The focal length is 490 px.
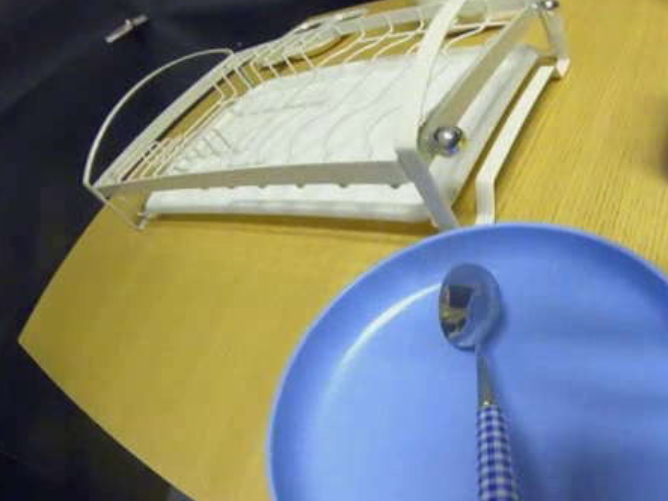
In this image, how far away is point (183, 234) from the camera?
1.474ft

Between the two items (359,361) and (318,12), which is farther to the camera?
(318,12)

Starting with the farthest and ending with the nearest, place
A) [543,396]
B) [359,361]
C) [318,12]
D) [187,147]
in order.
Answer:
[318,12], [187,147], [359,361], [543,396]

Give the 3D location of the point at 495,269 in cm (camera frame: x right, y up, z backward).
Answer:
(7.0, -0.9, -20.8)

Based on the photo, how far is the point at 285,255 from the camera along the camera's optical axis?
1.109 feet

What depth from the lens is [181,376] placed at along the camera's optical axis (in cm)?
31.7

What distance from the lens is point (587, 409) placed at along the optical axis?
15.5cm

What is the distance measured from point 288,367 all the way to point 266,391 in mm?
50

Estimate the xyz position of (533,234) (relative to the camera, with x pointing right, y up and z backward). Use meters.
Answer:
(0.081, 0.009, -0.194)

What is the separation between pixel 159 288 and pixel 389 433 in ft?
0.931

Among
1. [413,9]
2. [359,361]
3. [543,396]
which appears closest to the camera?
[543,396]

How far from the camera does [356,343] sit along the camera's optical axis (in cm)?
23.0

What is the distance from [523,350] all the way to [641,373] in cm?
5.0

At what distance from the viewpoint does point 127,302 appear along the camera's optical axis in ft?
1.431

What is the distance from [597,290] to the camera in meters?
0.175

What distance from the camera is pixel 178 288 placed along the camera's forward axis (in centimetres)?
39.1

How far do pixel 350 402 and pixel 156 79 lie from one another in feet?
3.365

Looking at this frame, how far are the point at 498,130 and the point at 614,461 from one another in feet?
0.821

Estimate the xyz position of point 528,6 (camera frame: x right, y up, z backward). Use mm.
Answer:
(116, 210, -300)

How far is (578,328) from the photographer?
174mm

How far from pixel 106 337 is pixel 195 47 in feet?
2.719

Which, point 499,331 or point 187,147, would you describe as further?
point 187,147

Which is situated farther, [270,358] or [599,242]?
[270,358]
